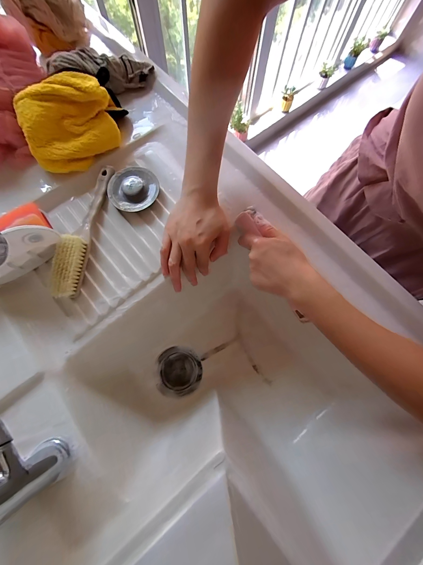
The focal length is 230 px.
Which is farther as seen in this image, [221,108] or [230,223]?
[230,223]

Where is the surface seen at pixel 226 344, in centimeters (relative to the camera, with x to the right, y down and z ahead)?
(3.6, 14.6, 53.9)

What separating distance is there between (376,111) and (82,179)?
2541 mm

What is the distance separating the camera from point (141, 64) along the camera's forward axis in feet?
1.407

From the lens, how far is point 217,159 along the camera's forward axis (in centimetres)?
33.0

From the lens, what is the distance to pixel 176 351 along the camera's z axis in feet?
1.750

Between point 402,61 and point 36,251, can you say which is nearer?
point 36,251

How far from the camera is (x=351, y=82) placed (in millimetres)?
1712

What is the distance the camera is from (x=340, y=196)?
48.9cm

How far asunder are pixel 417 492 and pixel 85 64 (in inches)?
32.16

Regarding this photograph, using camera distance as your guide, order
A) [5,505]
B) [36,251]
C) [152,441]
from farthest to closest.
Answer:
[152,441] → [36,251] → [5,505]

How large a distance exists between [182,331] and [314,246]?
335 mm

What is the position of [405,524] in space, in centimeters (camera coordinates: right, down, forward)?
(23.9, 29.7, 28.3)

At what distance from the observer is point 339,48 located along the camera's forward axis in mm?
1512

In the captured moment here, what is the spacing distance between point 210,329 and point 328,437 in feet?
1.003

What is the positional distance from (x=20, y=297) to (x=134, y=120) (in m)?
0.365

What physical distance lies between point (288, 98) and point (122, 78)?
1421 mm

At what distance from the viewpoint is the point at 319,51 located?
1474 millimetres

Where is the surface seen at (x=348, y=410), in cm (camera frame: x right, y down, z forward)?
(27.2, 25.5, 45.7)

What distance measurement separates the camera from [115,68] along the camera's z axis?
16.34 inches

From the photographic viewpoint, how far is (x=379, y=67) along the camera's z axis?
5.974 ft

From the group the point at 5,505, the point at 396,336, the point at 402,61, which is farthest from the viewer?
the point at 402,61

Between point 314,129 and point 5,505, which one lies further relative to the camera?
point 314,129
